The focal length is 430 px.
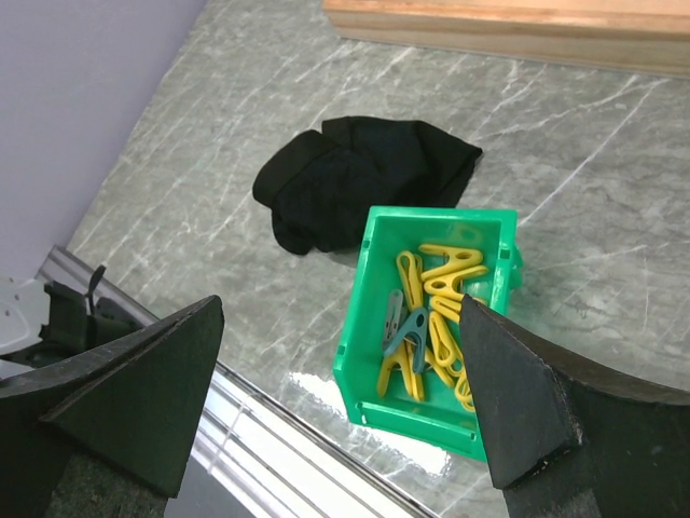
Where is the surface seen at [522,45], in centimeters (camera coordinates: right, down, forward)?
(17.1, -21.2, 42.2)

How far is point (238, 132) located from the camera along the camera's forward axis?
23.69 inches

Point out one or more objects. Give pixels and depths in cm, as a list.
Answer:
- table (291,97): 57.6 cm

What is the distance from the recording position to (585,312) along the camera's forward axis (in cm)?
33.9

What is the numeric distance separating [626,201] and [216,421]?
17.92 inches

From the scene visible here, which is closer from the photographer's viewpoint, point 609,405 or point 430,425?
point 609,405

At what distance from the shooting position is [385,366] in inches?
14.75

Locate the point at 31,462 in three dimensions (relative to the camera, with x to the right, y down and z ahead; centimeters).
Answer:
(-4.9, 3.1, 6.4)

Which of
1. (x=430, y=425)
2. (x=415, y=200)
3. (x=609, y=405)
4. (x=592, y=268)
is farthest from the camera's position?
(x=415, y=200)

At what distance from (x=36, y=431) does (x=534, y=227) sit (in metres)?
0.383

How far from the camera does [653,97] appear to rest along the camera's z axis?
36.8 cm

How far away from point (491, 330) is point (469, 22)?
415mm

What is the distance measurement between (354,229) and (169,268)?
0.975 ft

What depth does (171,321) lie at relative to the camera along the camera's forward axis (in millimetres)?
118

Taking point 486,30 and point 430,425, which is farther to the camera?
point 486,30

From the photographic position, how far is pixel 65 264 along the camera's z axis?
2.245ft

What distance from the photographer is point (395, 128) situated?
1.504 ft

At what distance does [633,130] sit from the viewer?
1.206ft
